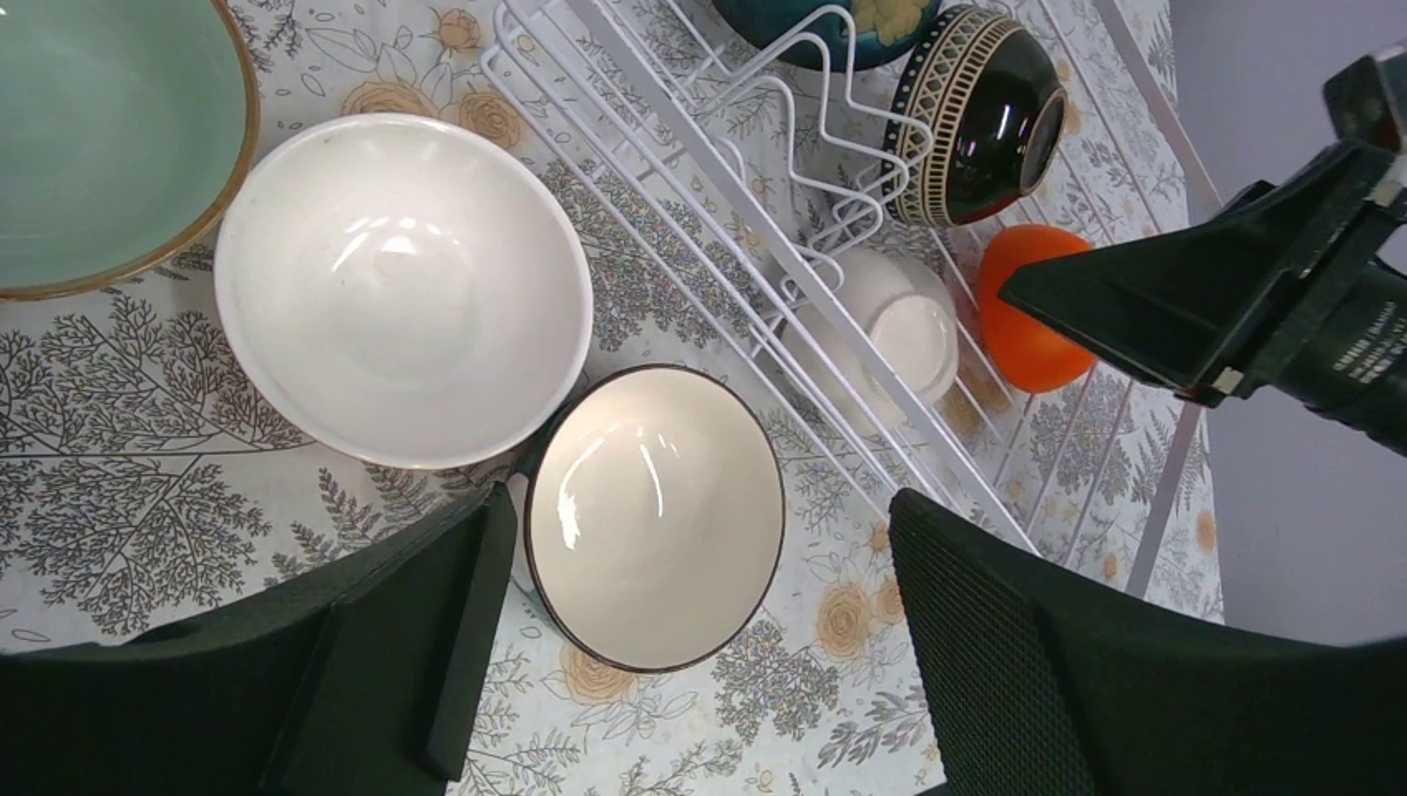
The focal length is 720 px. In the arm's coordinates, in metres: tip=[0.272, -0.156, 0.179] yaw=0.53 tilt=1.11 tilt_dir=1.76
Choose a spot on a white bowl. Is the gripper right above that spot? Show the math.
White bowl: at (402, 281)
Spot straight below the gripper: (464, 496)
Error right in the picture: about -0.031 m
Error up in the picture: about 0.080 m
Picture right, in the arm's axes = (cos(yaw), sin(yaw)) = (cos(0.53), sin(0.53)) = (0.863, 0.506)
Picture up, in the arm's axes = (-sin(yaw), cos(yaw)) = (-0.506, 0.863)
Move = error right * picture right + error up * picture up = -0.031 * (0.863, 0.506) + 0.080 * (-0.506, 0.863) = (-0.067, 0.053) m
Target = tip + move = (0.272, -0.156) + (-0.067, 0.053) = (0.205, -0.103) m
Length of the move = sqrt((-0.067)^2 + 0.053^2) = 0.085 m
Lined up (within 0.02 m)? 0.085 >= 0.02, so no
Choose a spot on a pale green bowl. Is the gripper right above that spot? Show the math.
Pale green bowl: at (130, 92)
Spot straight below the gripper: (464, 496)
Error right in the picture: about -0.117 m
Error up in the picture: about 0.127 m
Picture right, in the arm's axes = (cos(yaw), sin(yaw)) = (cos(0.53), sin(0.53)) = (0.863, 0.506)
Picture up, in the arm's axes = (-sin(yaw), cos(yaw)) = (-0.506, 0.863)
Move = error right * picture right + error up * picture up = -0.117 * (0.863, 0.506) + 0.127 * (-0.506, 0.863) = (-0.165, 0.050) m
Target = tip + move = (0.272, -0.156) + (-0.165, 0.050) = (0.107, -0.106) m
Length of the move = sqrt((-0.165)^2 + 0.050^2) = 0.172 m
Lined up (within 0.02 m)? 0.172 >= 0.02, so no
